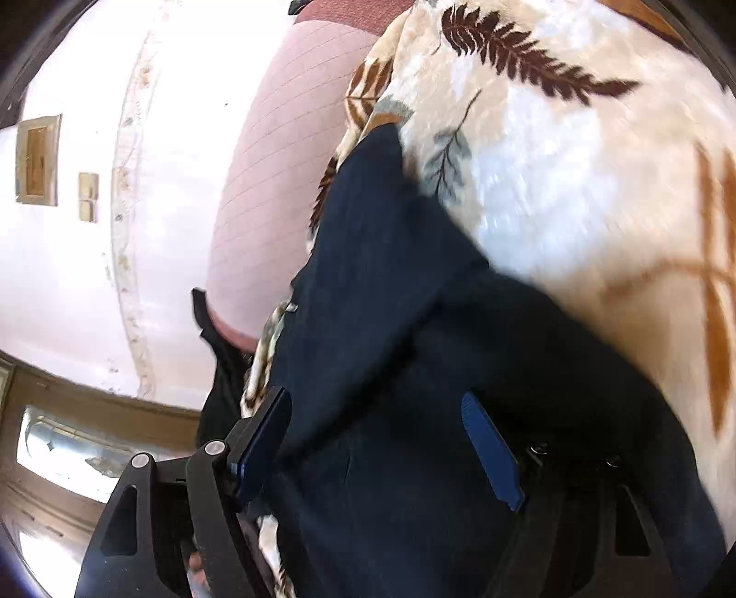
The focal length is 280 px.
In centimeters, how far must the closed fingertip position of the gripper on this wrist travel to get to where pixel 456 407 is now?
3.9

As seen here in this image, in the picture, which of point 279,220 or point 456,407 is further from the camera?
point 279,220

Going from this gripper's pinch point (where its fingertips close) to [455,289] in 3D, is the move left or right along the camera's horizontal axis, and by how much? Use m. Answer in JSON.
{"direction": "right", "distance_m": 0.038}

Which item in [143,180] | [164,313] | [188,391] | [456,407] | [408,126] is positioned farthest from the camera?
[188,391]

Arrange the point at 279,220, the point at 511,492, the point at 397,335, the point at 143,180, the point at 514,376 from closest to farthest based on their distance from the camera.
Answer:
1. the point at 511,492
2. the point at 514,376
3. the point at 397,335
4. the point at 279,220
5. the point at 143,180

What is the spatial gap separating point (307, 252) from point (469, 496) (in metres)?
0.42

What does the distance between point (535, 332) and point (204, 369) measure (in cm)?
128.4

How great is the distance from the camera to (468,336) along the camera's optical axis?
120 millimetres

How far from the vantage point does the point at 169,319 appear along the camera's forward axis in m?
0.85

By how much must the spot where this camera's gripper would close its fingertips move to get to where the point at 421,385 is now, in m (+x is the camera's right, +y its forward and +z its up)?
(0.025, 0.011, 0.000)

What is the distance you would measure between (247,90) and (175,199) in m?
0.34

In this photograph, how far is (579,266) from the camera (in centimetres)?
8.2

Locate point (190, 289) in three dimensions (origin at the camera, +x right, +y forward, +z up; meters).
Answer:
(-0.584, 0.788, 0.078)

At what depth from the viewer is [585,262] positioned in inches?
3.15

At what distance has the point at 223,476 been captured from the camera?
65 mm

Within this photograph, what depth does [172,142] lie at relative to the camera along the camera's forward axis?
481mm

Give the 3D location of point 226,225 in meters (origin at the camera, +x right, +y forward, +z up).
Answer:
(-0.259, 0.449, 0.157)

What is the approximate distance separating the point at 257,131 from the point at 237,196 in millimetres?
116

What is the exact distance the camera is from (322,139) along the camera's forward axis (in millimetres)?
336

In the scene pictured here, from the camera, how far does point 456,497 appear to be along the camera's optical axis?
109 mm

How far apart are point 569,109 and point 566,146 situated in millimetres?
24

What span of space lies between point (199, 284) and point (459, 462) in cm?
90.1

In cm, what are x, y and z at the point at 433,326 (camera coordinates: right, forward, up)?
(3.0, 13.6, -0.6)

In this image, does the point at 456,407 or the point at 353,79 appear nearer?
the point at 456,407

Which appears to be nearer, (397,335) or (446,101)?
(397,335)

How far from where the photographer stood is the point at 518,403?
3.68 inches

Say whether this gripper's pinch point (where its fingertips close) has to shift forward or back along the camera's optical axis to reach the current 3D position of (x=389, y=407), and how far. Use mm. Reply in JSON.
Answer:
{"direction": "forward", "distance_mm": 27}
